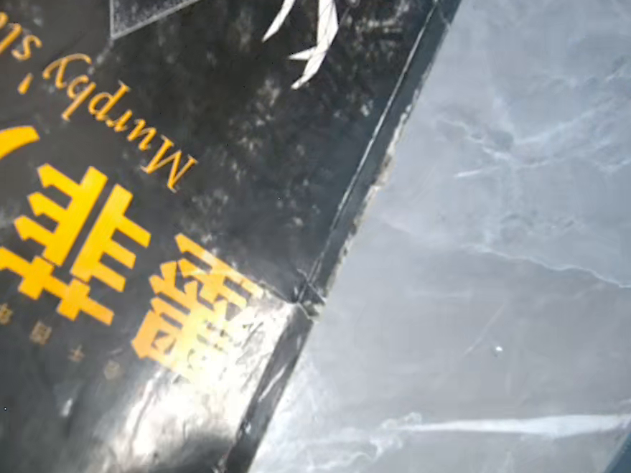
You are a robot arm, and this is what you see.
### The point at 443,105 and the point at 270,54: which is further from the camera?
point at 443,105

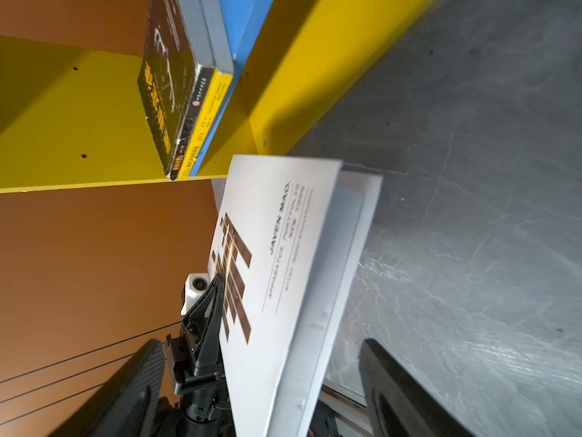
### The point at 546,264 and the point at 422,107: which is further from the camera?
point at 422,107

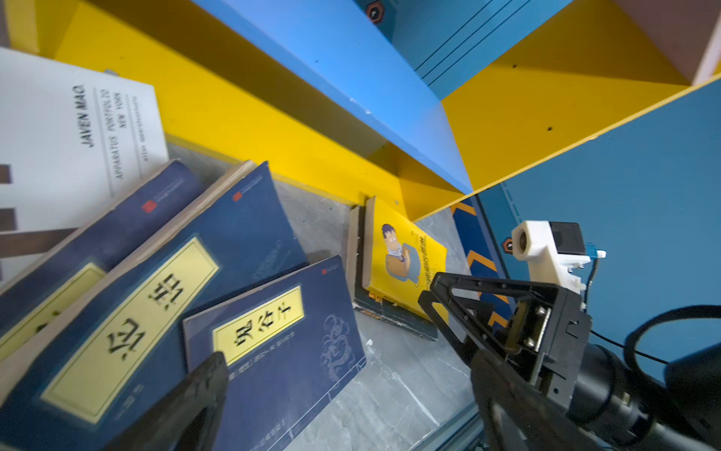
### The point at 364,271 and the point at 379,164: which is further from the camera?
point at 379,164

